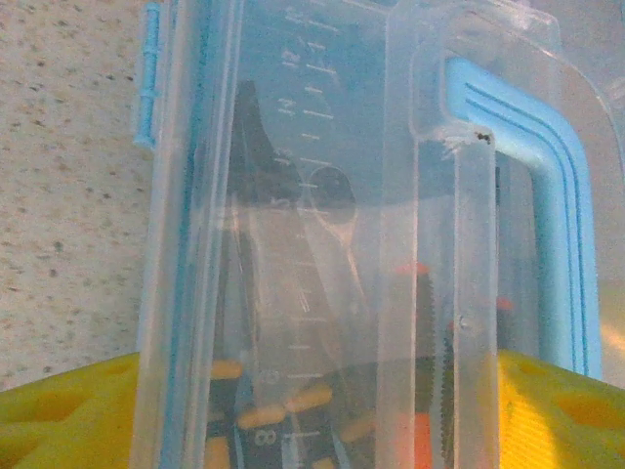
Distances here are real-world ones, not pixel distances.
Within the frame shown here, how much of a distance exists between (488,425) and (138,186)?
16.5cm

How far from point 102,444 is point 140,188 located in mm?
131

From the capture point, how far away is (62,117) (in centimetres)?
16.8

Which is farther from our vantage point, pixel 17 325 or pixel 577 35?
pixel 577 35

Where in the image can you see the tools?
[293, 293]

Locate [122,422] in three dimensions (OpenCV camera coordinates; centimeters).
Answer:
(-3.8, 3.7, 7.4)

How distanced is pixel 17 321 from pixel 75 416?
4.80 inches

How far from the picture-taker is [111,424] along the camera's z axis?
7.1 cm

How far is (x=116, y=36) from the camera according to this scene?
18.1 cm

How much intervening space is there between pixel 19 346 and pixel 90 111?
0.344ft

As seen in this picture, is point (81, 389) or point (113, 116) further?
point (113, 116)

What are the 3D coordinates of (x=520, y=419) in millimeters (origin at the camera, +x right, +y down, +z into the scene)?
(40, 36, 72)

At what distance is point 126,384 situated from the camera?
76mm

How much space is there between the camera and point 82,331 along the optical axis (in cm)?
16.2

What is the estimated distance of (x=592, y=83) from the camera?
32.4 cm

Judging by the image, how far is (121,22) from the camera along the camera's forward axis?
18.2 centimetres

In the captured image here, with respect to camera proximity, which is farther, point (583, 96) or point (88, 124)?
point (583, 96)

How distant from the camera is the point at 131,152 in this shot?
17.7 centimetres
